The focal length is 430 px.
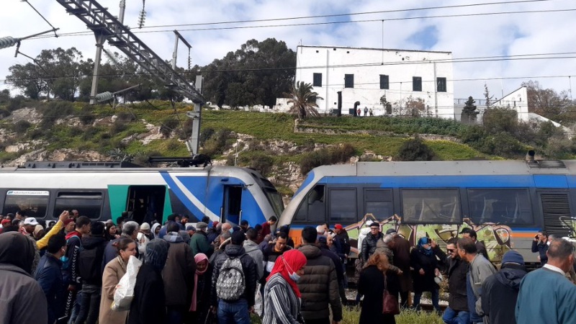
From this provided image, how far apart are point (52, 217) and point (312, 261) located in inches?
509

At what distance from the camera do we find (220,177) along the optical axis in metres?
14.1

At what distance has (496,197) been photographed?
1192 cm

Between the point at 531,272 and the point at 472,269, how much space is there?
1.63 meters

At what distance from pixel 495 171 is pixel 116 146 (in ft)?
132

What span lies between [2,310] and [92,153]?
45426mm

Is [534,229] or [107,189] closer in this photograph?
[534,229]

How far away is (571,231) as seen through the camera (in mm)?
11516

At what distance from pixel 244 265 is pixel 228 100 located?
164 feet

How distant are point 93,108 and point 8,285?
58971 millimetres

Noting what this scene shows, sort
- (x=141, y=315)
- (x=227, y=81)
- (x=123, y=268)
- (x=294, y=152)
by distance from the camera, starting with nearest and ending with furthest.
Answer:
1. (x=141, y=315)
2. (x=123, y=268)
3. (x=294, y=152)
4. (x=227, y=81)

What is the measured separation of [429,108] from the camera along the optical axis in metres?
46.4

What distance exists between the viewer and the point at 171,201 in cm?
1422

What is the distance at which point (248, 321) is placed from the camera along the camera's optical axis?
5516 mm

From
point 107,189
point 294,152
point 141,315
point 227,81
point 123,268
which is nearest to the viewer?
point 141,315

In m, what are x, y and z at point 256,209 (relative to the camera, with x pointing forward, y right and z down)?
(13.70, -0.99, 1.52)

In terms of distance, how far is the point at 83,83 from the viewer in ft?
201

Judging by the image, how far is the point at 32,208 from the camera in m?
15.3

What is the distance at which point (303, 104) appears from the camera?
4288 centimetres

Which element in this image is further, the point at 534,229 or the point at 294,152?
the point at 294,152

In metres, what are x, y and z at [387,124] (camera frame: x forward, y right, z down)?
(41.91, 9.60, -3.67)

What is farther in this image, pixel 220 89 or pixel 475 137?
pixel 220 89

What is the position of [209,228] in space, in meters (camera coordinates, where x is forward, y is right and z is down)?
(9.66, -1.76, 1.49)
